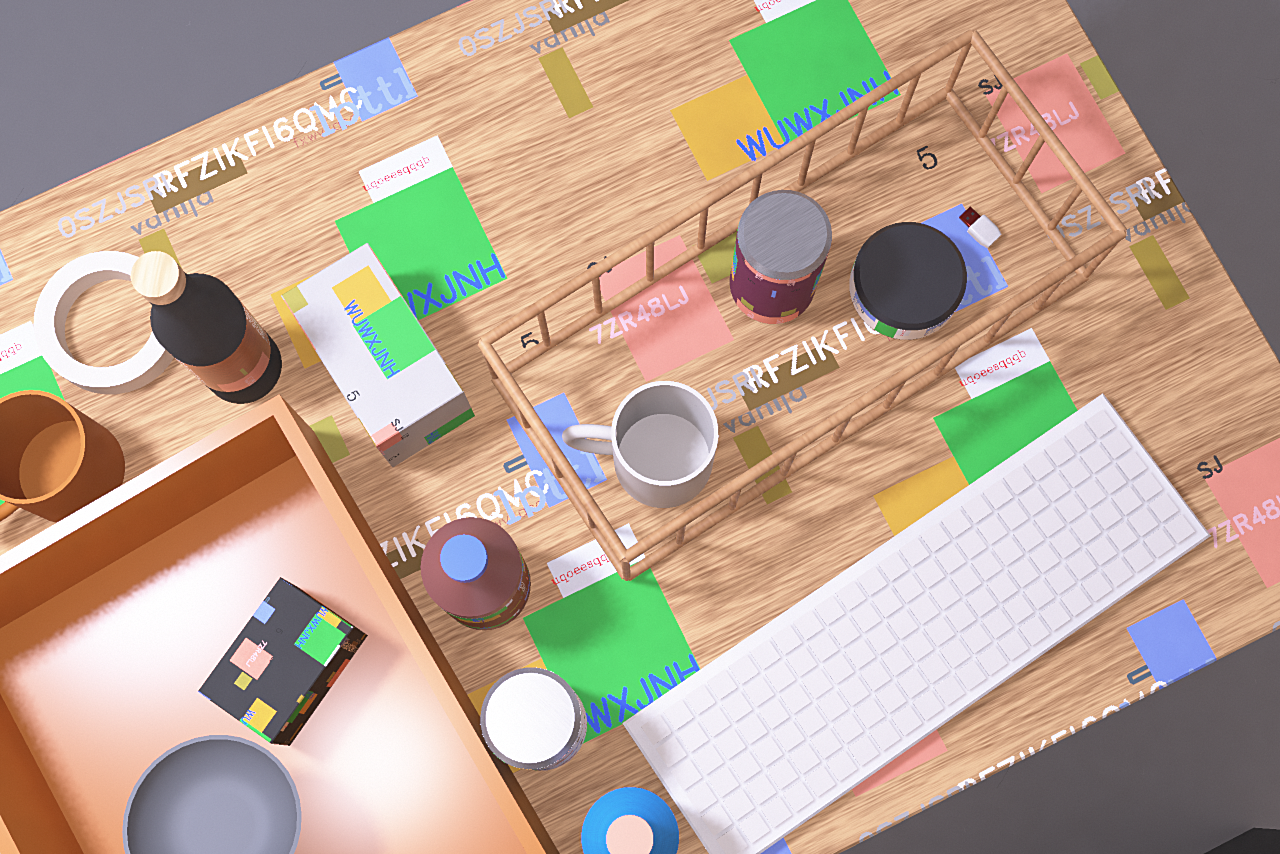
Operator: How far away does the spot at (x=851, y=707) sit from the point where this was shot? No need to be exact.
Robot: 119 cm
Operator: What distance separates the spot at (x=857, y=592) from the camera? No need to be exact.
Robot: 121 cm
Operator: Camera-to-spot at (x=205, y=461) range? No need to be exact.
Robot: 114 cm
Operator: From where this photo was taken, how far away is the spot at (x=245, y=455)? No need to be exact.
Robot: 117 cm
